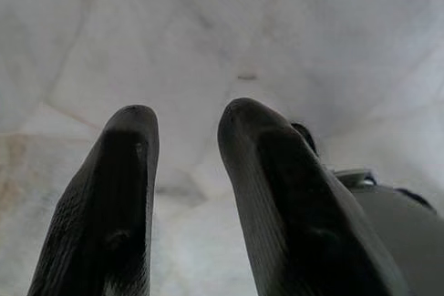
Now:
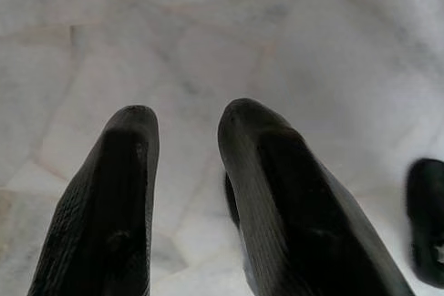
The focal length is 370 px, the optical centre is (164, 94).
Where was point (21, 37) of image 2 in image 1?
out of view
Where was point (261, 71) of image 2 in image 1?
[277, 1]
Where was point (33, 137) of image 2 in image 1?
[45, 80]
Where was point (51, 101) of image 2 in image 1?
[63, 43]
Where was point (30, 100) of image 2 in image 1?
[41, 43]
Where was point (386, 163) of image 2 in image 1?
[405, 87]
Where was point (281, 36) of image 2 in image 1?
out of view
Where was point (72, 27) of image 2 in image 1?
out of view
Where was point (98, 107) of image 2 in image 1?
[111, 46]
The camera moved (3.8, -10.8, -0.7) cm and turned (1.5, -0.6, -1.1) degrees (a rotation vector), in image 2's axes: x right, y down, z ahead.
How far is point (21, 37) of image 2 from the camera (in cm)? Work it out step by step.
Match in image 1: out of view, so can't triangulate
Estimated depth ≈ 83.3 cm
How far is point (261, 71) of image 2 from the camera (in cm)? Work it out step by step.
Match in image 1: (277, 1)
Lens distortion: small
Corrected for the turn = (277, 1) rotated by (-1.5, 0.6, 1.1) degrees = (282, 13)
Disparity in y = 13 - 71 = -58 px
Pixels from centre = 13 - 94 = -81 px
Depth = (focal length * move down - pixels from centre * move ahead) / disparity = (370 * (-10.8) - (-81) * (-0.7)) / (-58) = (-3996 - 56.7) / (-58) = -4052.7 / (-58) = 69.9 cm
